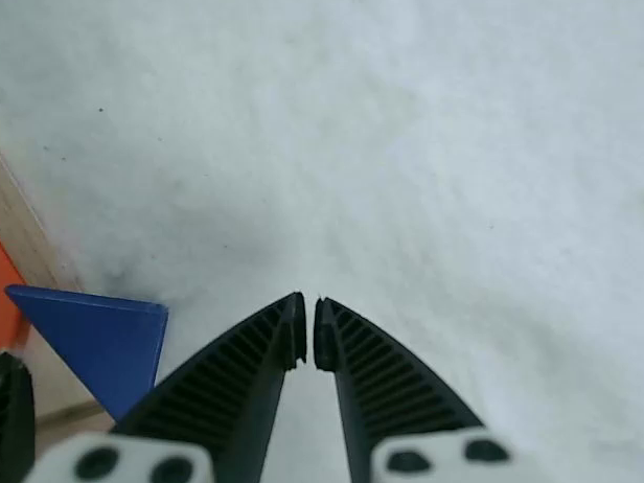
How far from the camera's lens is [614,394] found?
0.568ft

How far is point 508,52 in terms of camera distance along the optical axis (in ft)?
0.463

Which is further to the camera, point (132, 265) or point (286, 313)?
point (132, 265)

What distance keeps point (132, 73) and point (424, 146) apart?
95mm

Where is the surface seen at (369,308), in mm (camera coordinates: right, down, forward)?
(17, 24, 169)

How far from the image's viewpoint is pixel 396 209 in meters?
0.158

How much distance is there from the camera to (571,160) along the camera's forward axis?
151mm

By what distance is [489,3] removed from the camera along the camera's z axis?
0.136 m

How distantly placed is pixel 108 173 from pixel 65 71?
3.3 centimetres

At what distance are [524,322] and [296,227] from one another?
0.086 metres

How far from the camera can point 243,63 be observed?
145 millimetres

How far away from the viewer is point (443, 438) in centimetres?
8.4

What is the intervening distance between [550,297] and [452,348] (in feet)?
0.123

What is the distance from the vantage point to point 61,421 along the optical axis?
7.13 inches

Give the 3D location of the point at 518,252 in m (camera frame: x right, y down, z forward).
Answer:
(0.066, 0.004, 0.161)

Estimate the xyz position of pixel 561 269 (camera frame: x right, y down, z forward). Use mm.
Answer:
(81, 9, 162)

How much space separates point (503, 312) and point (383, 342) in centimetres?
7.3

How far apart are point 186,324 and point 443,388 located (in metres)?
0.104

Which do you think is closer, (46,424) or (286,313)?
(286,313)

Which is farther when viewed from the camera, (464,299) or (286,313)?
(464,299)

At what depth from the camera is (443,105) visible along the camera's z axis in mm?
147
